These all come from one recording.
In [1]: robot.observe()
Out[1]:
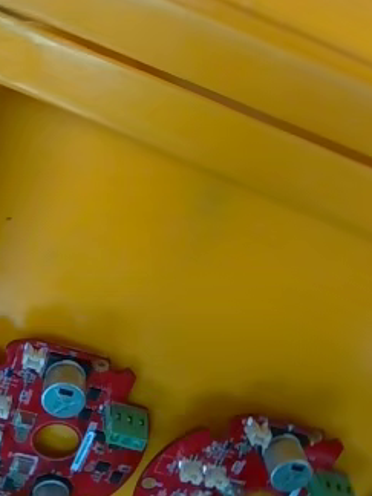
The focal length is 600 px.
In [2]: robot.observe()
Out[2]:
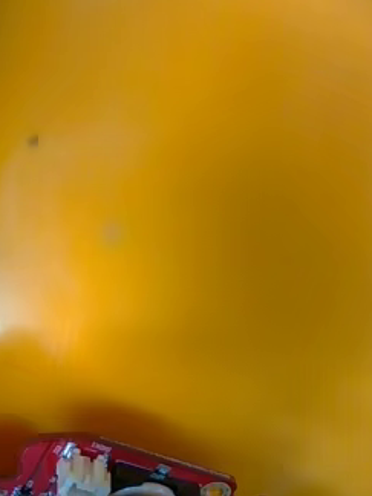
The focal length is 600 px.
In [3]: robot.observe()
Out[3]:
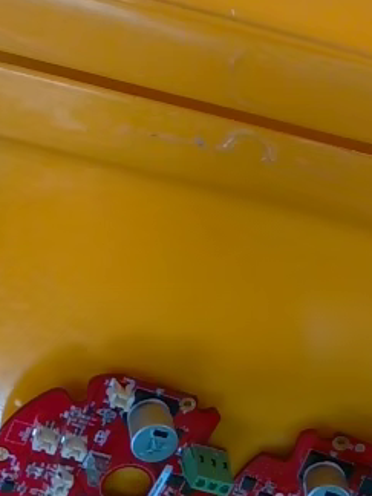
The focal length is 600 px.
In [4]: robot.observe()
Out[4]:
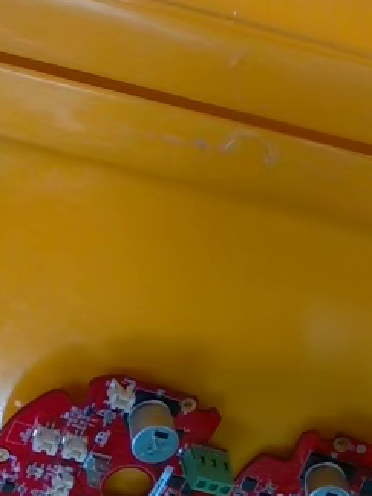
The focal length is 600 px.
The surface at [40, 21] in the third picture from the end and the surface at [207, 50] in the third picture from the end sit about 2.6 cm from each other.
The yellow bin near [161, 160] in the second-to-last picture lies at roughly 12.9 cm from the camera.
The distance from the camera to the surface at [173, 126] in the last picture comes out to 12.6 cm.
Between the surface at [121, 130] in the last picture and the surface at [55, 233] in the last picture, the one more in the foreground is the surface at [121, 130] in the last picture.
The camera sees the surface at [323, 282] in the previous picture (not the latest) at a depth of 21.1 cm.
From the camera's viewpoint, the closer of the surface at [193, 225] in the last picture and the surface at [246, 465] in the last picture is the surface at [193, 225] in the last picture.
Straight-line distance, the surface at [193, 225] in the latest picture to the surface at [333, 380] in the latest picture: 7.9 cm.
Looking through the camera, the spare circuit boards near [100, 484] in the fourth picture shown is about 22.1 cm away.
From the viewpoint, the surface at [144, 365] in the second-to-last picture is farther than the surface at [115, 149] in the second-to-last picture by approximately 9.0 cm.
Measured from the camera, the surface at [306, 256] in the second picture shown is 10.6 cm away.
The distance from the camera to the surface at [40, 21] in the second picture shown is 9.0 cm.
